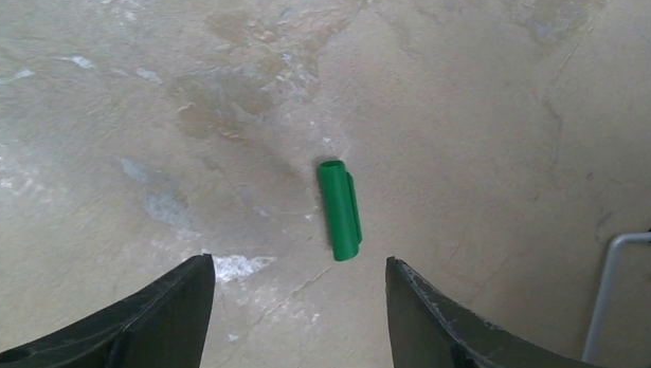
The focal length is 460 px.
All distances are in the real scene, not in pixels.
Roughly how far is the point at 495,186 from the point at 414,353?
5.40 inches

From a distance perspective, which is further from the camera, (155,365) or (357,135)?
(357,135)

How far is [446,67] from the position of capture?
7.60 inches

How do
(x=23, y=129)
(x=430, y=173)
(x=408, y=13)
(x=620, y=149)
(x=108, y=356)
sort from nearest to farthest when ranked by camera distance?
(x=108, y=356) < (x=23, y=129) < (x=408, y=13) < (x=430, y=173) < (x=620, y=149)

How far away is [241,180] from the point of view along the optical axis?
0.184 metres

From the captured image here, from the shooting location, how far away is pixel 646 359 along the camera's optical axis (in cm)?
27.6

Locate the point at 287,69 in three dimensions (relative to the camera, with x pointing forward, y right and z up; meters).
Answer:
(0.177, -0.015, 0.044)

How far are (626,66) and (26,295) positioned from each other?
11.05 inches

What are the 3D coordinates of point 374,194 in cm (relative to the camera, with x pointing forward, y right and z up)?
(20.0, 2.1, -0.4)

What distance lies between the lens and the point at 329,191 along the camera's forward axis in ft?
0.623

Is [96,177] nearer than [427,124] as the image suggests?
Yes

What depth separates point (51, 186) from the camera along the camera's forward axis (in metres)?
0.166

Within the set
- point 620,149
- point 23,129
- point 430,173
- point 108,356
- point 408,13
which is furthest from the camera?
point 620,149

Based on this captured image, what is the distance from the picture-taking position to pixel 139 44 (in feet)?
0.530

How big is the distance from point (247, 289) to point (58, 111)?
0.101m

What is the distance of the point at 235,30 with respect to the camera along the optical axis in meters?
0.168

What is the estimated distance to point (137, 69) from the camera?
0.163 m

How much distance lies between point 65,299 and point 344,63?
5.74 inches

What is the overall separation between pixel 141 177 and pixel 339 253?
0.286 feet

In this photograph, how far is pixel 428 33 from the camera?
0.614 ft

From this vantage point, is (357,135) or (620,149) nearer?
(357,135)

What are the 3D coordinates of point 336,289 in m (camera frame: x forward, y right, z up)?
(0.208, 0.005, -0.048)

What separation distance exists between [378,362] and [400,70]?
14.1 centimetres
